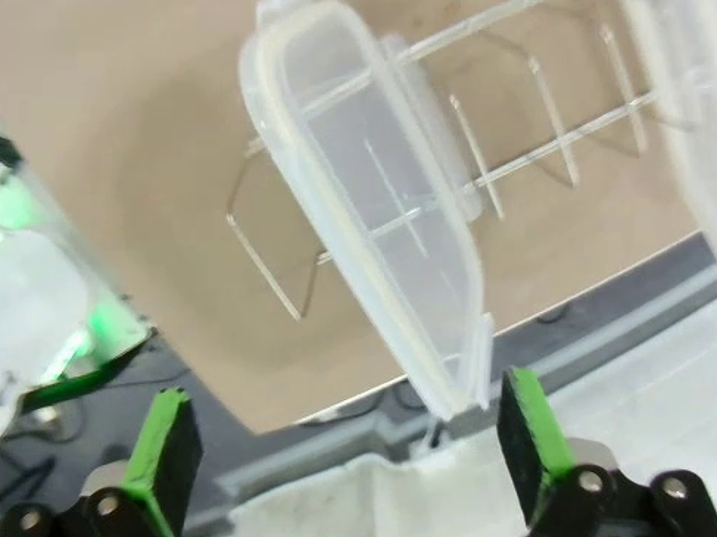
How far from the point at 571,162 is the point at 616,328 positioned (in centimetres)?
133.8

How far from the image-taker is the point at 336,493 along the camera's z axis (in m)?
1.537

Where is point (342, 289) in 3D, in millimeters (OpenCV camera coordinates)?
(-11, 14, 364)

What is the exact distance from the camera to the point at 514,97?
30.4 cm

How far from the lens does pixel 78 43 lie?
0.908 ft

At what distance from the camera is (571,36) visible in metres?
0.285

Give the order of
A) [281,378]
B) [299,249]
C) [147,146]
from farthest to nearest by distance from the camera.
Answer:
[281,378]
[299,249]
[147,146]

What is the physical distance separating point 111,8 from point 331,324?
10.11 inches

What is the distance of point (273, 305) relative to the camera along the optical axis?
0.367 m

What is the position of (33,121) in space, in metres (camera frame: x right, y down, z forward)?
(-0.213, -0.097, 0.297)

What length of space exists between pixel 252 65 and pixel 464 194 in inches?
7.64

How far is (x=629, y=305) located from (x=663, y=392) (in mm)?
295

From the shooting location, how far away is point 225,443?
5.465ft

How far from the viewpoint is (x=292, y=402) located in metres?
0.411

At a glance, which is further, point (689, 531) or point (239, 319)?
point (239, 319)

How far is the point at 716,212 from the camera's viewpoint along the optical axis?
0.220m

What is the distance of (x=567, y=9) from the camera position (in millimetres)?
277

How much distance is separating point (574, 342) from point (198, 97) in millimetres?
1454

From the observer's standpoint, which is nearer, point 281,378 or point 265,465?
point 281,378

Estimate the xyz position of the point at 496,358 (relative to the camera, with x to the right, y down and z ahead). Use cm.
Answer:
(40.6, 26.3, 152.5)

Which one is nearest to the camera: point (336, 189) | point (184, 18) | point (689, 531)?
point (689, 531)

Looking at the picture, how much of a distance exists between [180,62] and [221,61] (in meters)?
0.025
